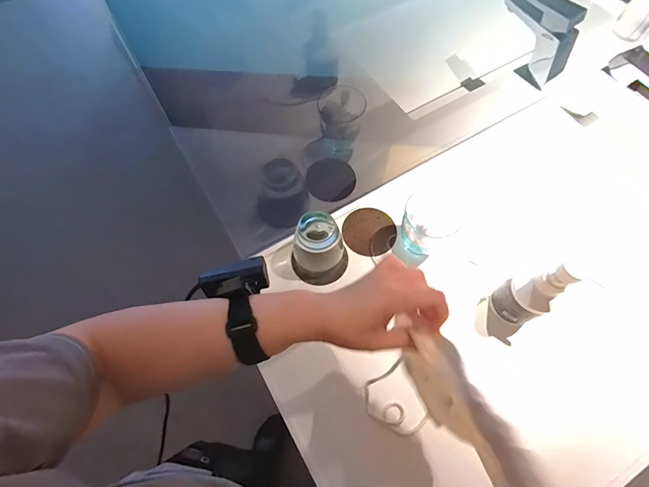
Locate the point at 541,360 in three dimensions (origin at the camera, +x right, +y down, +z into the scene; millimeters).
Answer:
(324, 174, 536)

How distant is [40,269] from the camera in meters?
0.482

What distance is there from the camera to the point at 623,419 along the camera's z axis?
499mm

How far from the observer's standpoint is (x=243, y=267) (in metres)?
0.375

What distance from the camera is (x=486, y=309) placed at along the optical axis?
0.575m

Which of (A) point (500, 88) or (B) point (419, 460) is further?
(A) point (500, 88)

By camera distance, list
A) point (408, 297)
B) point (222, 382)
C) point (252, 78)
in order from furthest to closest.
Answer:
point (222, 382) > point (252, 78) > point (408, 297)

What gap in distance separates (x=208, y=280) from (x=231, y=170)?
0.768 feet

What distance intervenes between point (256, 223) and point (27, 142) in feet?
1.159

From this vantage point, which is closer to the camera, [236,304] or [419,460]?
[236,304]

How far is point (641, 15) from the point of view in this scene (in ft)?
2.578

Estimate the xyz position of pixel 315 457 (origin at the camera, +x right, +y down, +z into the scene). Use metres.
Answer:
(-0.012, 0.297, 0.492)

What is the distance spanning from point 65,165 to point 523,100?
832mm

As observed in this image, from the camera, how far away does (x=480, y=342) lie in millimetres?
553

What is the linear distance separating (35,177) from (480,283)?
2.030 feet

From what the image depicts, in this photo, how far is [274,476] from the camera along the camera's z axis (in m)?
1.074

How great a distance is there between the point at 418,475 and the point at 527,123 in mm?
668

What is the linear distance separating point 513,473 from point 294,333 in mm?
196

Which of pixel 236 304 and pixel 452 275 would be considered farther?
pixel 452 275

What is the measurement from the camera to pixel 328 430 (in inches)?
19.99

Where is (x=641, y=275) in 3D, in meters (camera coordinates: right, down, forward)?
(0.543, 0.054, 0.618)

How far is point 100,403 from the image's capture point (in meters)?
0.295

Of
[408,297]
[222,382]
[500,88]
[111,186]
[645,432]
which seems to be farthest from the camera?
[222,382]
